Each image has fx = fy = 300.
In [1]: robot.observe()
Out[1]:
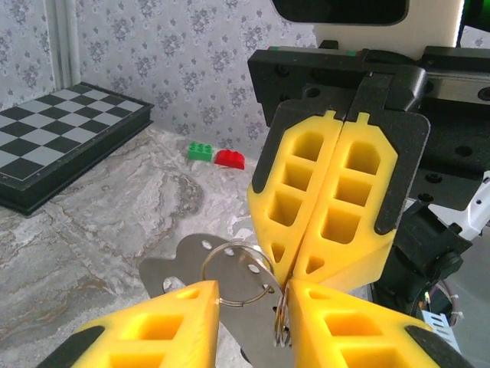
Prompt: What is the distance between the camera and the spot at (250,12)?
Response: The depth of the spot at (250,12) is 0.593 metres.

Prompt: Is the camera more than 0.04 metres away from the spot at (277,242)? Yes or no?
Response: yes

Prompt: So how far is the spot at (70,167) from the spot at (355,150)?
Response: The vector from the spot at (70,167) to the spot at (355,150) has a length of 0.476 metres.

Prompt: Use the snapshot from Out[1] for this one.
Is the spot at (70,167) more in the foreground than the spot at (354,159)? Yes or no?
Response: no

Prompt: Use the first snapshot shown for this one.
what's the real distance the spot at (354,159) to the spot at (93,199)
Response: A straight line from the spot at (354,159) to the spot at (93,199) would be 0.449 metres long.

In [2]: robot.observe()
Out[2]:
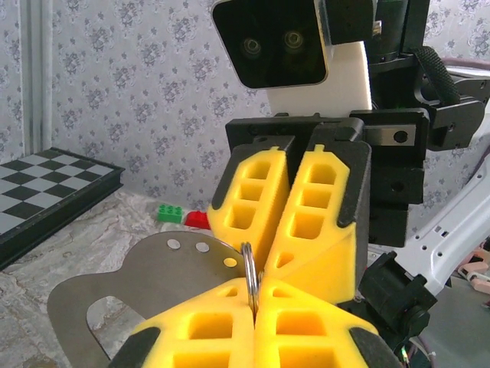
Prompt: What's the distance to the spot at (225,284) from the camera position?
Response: The scene depth at the spot at (225,284) is 0.084 metres.

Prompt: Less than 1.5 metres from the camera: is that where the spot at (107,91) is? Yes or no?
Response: yes

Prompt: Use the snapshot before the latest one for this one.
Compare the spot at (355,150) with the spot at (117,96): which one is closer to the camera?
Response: Of the spot at (355,150) and the spot at (117,96), the lower depth value goes to the spot at (355,150).

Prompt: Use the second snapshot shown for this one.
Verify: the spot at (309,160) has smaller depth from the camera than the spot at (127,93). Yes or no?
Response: yes

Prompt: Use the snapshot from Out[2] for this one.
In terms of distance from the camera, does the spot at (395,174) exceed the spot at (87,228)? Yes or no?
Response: no

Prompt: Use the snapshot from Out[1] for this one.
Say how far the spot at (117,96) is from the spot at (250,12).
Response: The estimated distance from the spot at (250,12) to the spot at (117,96) is 0.334 metres.

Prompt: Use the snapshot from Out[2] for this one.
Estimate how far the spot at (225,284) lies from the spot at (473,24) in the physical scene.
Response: Measured in 3D, the distance from the spot at (473,24) to the spot at (225,284) is 0.716 metres.

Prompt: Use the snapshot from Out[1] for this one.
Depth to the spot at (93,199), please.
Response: Measured from the camera, the spot at (93,199) is 0.457 metres away.

